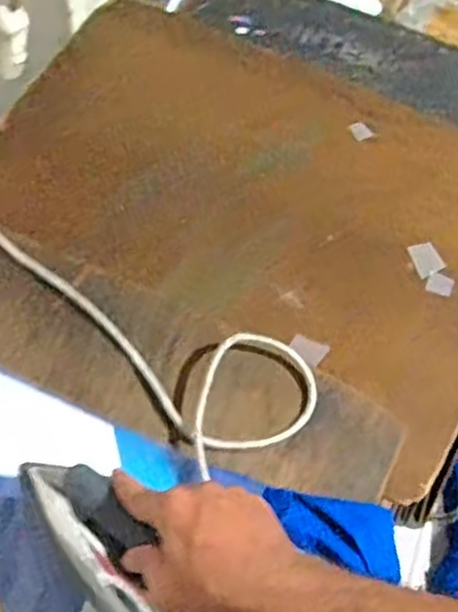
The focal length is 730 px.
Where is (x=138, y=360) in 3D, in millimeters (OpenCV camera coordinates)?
(-84, 51, 672)

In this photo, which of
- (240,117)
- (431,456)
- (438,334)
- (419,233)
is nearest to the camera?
(431,456)

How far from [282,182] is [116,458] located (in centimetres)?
36.6

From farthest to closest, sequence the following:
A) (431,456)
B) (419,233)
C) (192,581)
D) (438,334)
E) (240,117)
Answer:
(240,117)
(419,233)
(438,334)
(431,456)
(192,581)

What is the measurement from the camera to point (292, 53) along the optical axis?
0.930 m

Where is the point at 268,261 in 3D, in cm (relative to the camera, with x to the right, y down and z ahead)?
(4.0, -4.5, 75.5)

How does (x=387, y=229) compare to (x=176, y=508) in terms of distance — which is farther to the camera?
(x=387, y=229)

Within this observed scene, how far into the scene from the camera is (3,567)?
56.8 cm

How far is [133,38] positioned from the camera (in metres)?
0.930

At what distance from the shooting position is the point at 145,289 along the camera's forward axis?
0.732 meters

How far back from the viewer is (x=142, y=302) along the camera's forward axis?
0.721m

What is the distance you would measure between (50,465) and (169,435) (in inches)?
4.08

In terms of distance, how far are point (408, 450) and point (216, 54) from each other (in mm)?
552

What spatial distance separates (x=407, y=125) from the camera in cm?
86.1

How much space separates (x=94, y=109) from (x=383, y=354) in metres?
0.447

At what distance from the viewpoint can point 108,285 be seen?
72.6cm

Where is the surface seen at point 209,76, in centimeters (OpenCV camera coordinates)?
(-2.5, -27.9, 92.0)

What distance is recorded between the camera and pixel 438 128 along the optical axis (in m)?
0.863

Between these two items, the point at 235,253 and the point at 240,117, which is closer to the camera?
the point at 235,253

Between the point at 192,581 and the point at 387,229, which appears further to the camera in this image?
the point at 387,229

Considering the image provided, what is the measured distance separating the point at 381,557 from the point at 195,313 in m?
0.285

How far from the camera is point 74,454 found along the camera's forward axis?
2.033ft

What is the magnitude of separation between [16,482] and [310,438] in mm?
259
